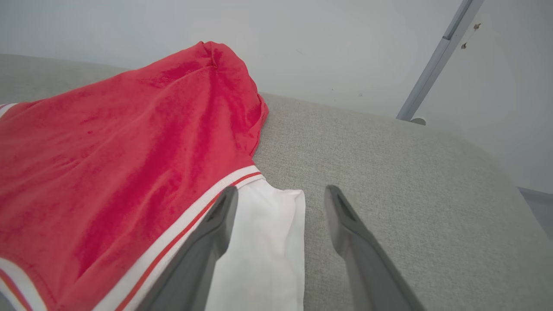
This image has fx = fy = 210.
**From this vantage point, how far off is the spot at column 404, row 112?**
0.524 metres

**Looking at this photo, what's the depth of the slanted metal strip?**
0.439 metres

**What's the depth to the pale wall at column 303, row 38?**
0.409 metres

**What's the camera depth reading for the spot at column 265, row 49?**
0.432 metres

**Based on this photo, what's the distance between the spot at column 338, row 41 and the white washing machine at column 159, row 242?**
not in this picture

